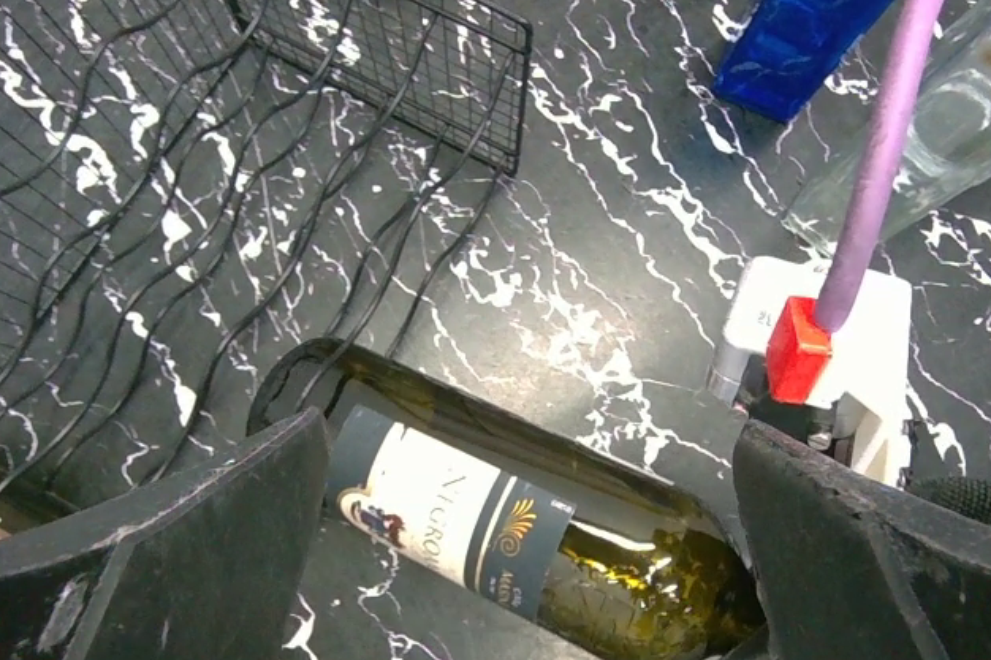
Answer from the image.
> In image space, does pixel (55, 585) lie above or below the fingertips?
below
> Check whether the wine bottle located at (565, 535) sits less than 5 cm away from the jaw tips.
no
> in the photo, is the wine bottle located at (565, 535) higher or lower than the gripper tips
lower
